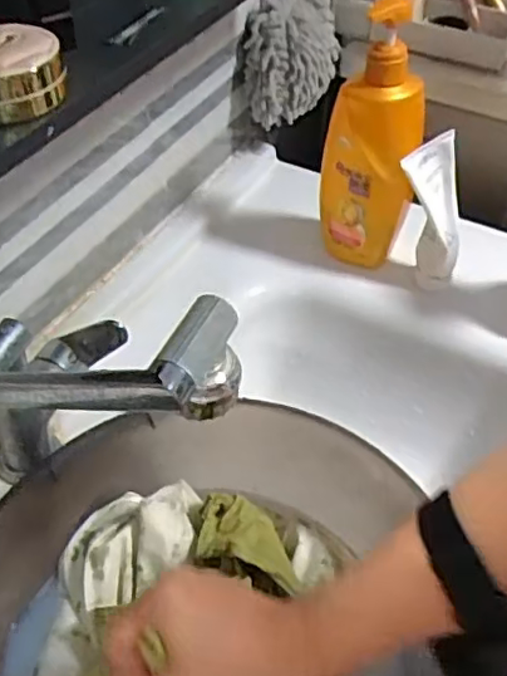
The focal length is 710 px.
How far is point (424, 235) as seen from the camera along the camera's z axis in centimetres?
73.5

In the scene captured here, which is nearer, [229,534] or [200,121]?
[229,534]

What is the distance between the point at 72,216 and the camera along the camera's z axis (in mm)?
641

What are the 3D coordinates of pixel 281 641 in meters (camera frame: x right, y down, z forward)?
(0.014, 0.154, 0.352)

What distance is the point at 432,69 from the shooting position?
0.84 m

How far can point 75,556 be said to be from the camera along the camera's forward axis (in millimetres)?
582

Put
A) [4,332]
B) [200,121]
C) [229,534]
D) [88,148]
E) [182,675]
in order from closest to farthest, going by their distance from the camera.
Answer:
1. [182,675]
2. [4,332]
3. [229,534]
4. [88,148]
5. [200,121]

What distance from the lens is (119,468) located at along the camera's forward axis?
2.000 ft

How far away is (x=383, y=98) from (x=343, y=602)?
18.39 inches

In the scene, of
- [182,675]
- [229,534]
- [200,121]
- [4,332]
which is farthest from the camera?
[200,121]

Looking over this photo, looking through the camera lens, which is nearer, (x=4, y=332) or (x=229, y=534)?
(x=4, y=332)

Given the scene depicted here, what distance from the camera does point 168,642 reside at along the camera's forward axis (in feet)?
1.14

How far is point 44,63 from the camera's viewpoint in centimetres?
42.1

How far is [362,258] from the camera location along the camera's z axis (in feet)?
2.52

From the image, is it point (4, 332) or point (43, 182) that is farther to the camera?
point (43, 182)

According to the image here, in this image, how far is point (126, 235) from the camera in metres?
0.73

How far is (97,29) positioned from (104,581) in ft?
1.35

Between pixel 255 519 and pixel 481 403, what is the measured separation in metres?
0.29

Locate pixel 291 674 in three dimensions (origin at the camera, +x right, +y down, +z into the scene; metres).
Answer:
(0.019, 0.169, 0.348)

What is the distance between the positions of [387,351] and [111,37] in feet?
1.37

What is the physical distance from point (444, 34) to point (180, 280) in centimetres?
41.2

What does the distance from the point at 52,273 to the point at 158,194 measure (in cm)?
16.6

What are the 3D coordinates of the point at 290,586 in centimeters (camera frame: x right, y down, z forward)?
(2.7, 18.2, 51.2)
